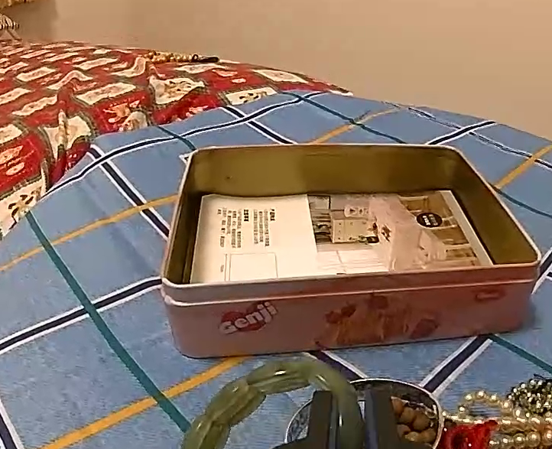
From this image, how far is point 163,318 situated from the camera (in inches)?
10.03

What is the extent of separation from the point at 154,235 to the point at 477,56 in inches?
48.67

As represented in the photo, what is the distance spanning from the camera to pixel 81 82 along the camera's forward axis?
27.58 inches

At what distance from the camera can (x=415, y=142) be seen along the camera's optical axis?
42.5cm

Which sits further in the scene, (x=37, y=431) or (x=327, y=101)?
(x=327, y=101)

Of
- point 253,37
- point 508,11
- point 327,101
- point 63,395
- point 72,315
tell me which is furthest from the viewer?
point 253,37

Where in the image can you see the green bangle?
(219,431)

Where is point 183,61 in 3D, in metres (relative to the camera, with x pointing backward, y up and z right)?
(-0.793, 0.290, -0.169)

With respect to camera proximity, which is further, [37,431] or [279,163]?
[279,163]

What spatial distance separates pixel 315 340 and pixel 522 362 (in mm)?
113

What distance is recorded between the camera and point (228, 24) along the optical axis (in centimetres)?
181.3

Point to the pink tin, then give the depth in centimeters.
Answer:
[349,320], 22.4 centimeters

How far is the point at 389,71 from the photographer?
1447 mm

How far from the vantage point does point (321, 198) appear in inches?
14.01

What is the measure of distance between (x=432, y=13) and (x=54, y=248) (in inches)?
51.61

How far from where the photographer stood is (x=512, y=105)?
1.22m

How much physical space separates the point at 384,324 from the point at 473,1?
1.27 metres

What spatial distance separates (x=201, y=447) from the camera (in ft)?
0.40

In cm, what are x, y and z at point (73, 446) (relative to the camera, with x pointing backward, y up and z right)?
(-17.9, -9.4, -9.4)
